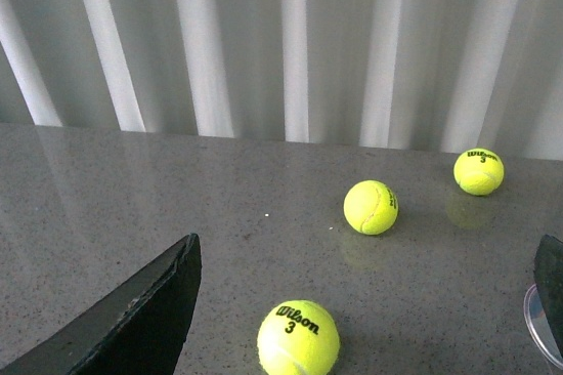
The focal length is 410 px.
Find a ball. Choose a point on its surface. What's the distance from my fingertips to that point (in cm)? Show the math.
Where the fingertips would meet: pixel (362, 252), depth ≈ 10.2 cm
Ball: pixel (299, 336), depth ≈ 31.7 cm
Ahead = object depth - fingertip depth = 31.7 - 10.2 = 21.5 cm
Right of the fingertips ≈ -3.0 cm
Down from the fingertips ≈ 11.1 cm
Distance = sqrt(ahead^2 + right^2 + down^2) = sqrt(21.5^2 + (-3.0)^2 + 11.1^2) = 24.4 cm
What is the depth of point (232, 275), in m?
0.44
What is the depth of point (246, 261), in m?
0.46
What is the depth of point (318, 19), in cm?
59.4
